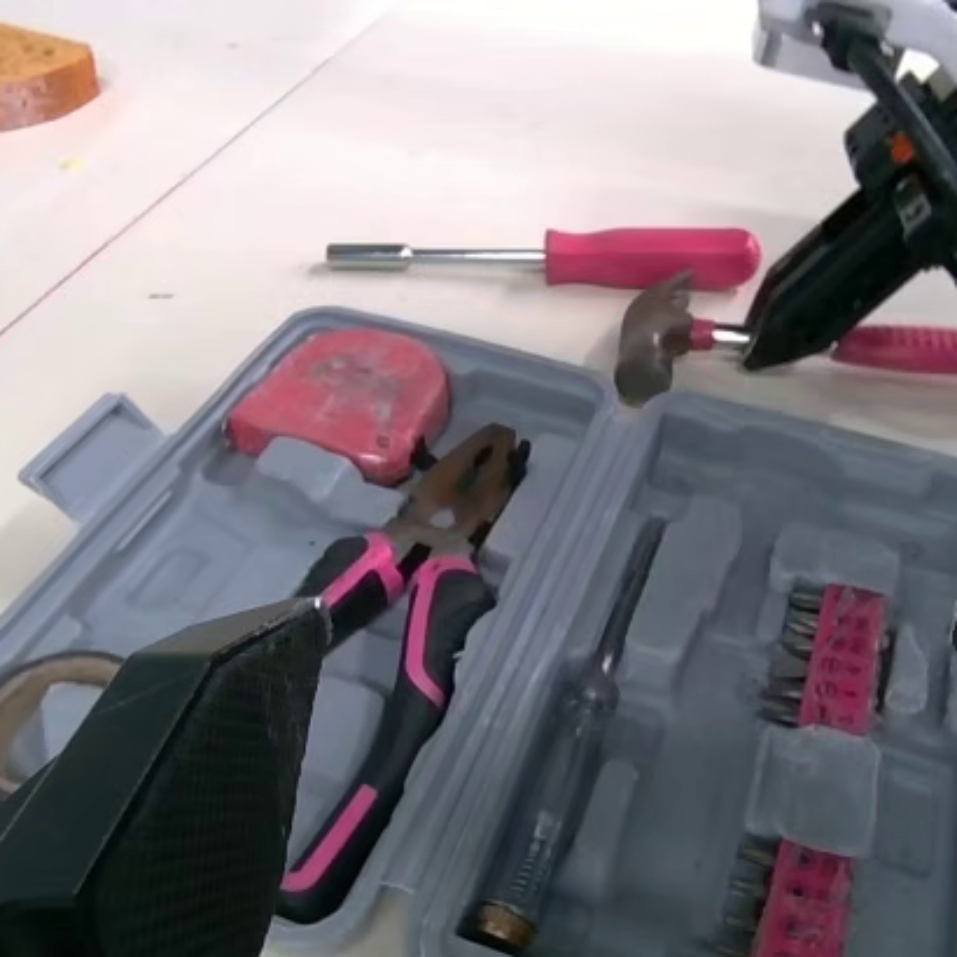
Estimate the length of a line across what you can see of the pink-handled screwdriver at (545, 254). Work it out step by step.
Real size ≈ 17.5 cm
Edges: (327, 249), (759, 260)
Size in the image = √((759 − 327)² + (260 − 249)²) = 432 px
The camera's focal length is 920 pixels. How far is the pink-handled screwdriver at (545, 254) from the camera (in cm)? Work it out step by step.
Distance from the camera = focal length × real size / size in the image = 920 × 17.5 / 432 = 37.3 cm
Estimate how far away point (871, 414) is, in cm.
31.9
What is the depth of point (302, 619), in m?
0.091
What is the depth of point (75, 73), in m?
0.462
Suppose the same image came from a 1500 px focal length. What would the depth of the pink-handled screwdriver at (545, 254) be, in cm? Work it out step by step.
Distance from the camera = focal length × real size / size in the image = 1500 × 17.5 / 432 = 60.8 cm
